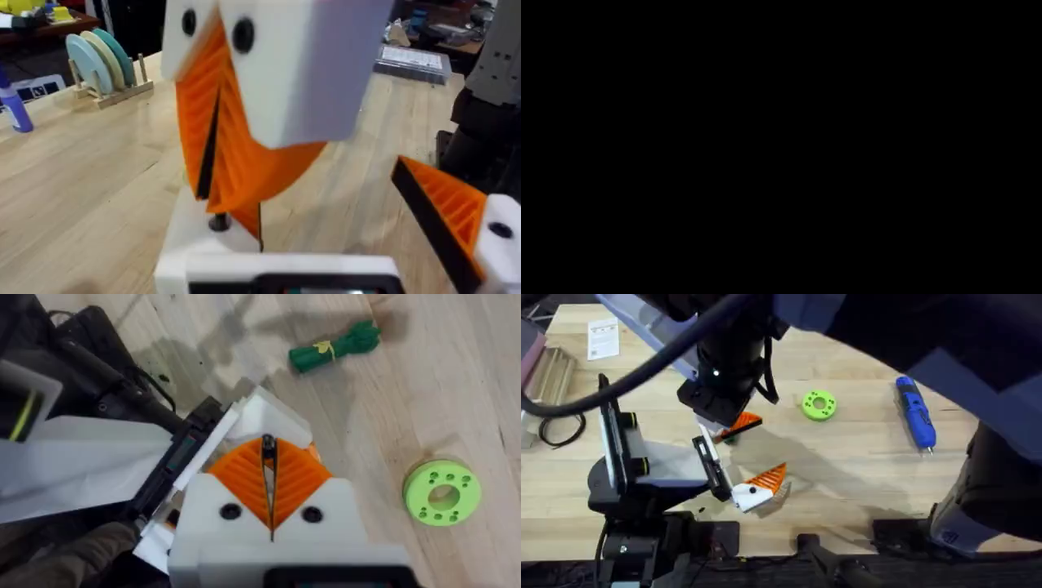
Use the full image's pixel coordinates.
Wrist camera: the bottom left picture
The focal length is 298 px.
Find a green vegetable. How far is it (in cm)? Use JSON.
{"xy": [334, 347], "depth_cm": 33.4}
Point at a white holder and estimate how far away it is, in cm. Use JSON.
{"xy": [272, 415], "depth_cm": 20.0}
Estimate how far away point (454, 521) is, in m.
0.387
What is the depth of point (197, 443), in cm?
19.8
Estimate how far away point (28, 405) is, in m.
0.102
